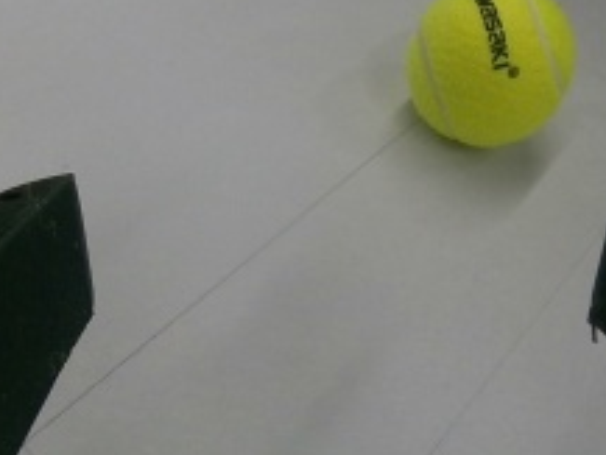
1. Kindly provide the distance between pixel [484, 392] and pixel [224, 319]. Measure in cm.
Roughly 9.2 cm.
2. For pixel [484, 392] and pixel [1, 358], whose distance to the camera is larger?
Pixel [484, 392] is the more distant one.
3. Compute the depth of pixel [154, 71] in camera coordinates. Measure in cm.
28.0 cm from the camera.
